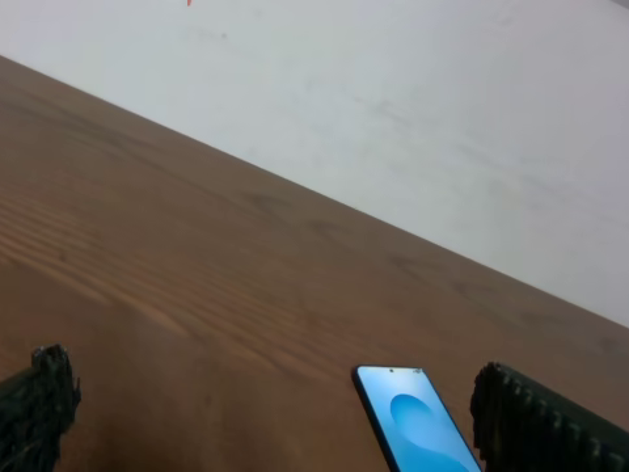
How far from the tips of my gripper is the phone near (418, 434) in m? 0.27
